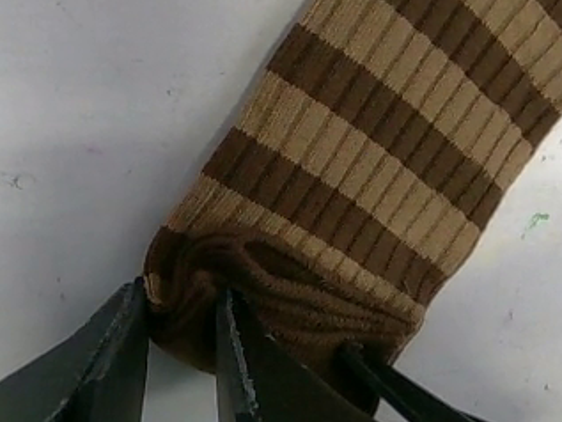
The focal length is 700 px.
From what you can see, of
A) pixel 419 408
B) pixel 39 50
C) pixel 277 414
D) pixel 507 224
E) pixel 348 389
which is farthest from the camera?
pixel 507 224

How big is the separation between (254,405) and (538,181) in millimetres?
142

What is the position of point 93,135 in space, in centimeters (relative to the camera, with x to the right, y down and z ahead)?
(-3.7, -1.5, 13.4)

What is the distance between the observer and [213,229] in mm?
149

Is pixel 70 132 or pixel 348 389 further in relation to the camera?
pixel 348 389

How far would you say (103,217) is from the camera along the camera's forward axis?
0.461 ft

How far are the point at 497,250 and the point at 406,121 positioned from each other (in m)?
0.06

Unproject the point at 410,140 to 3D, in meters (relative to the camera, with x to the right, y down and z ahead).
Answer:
(0.030, -0.016, 0.166)

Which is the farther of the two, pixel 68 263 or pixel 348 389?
pixel 348 389

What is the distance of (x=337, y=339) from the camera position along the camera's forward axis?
0.17 metres

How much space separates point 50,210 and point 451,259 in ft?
0.34

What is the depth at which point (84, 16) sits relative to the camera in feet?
0.41

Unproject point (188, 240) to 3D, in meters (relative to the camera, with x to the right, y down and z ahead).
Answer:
(-0.020, 0.006, 0.148)

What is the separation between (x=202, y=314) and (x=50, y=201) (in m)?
0.04

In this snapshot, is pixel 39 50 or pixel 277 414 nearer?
pixel 277 414

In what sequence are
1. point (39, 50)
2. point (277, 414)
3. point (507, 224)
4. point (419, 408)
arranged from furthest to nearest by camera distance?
1. point (507, 224)
2. point (419, 408)
3. point (39, 50)
4. point (277, 414)

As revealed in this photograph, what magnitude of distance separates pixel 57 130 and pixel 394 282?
0.09 meters

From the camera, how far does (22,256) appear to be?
13.4 cm

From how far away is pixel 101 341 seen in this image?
4.11 inches

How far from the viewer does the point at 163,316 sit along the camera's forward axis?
151mm

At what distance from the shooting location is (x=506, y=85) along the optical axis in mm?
174

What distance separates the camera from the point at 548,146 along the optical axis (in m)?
0.20

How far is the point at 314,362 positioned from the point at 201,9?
8.7cm
